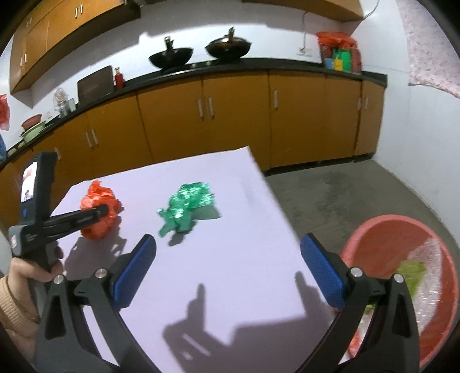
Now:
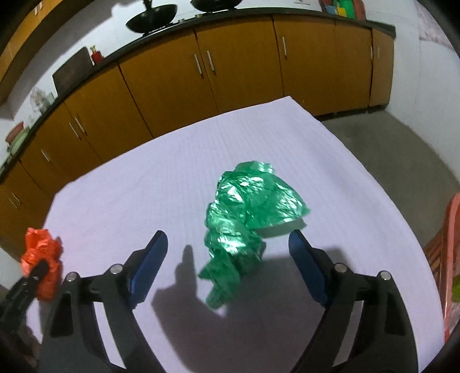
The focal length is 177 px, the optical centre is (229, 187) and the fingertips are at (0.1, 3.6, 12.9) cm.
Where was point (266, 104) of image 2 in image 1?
[229, 151]
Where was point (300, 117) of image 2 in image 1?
[243, 161]
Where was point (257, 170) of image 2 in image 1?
[200, 185]
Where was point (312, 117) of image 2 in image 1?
[252, 162]
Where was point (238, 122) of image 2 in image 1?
[208, 161]
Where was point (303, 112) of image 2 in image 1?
[248, 158]
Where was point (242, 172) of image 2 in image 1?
[192, 185]
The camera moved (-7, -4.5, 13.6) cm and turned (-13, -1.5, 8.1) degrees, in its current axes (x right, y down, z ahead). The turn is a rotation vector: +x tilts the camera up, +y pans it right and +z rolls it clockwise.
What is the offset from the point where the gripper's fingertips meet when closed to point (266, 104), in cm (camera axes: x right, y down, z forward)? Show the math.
Match in image 1: (229, 151)
Lens distortion: too large to triangulate
Depth ≈ 26.8 cm
Right of the camera ≈ 6.3 cm
Down from the camera ≈ -13.9 cm
From the fingertips = (right, down, depth) - fingertips = (6.3, -13.9, 26.8) - (0.1, 3.6, 12.9) = (6.2, -17.5, 13.9) cm
Between the fingers? no
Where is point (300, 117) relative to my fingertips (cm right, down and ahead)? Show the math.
Match in image 1: (243, 161)
Lens distortion: too large to triangulate
Depth ≈ 21.7 cm
Right of the camera ≈ 9.8 cm
Down from the camera ≈ -9.6 cm
From the fingertips = (right, down, depth) - fingertips = (9.8, -9.6, 21.7) - (0.1, 3.6, 12.9) = (9.7, -13.2, 8.8) cm
Between the fingers? no
